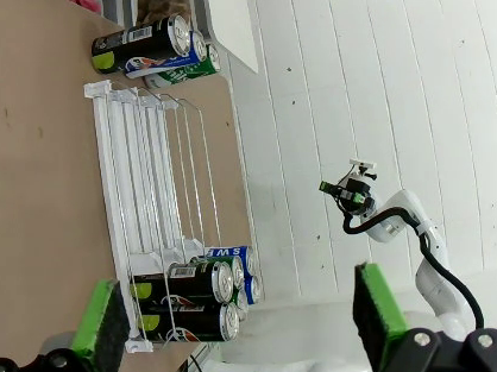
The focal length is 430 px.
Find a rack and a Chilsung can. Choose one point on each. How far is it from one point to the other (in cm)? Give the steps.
Rack: at (151, 169), depth ≈ 69.8 cm
Chilsung can: at (196, 284), depth ≈ 53.3 cm
Difference in the image plane ≈ 16.9 cm
Depth difference = 69.8 - 53.3 = 16.5 cm
Distance = √(difference in the image plane² + depth difference²) = √(16.9² + 16.5²) = 23.6 cm
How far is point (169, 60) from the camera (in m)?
0.588
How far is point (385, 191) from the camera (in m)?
2.032
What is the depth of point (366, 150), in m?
2.060
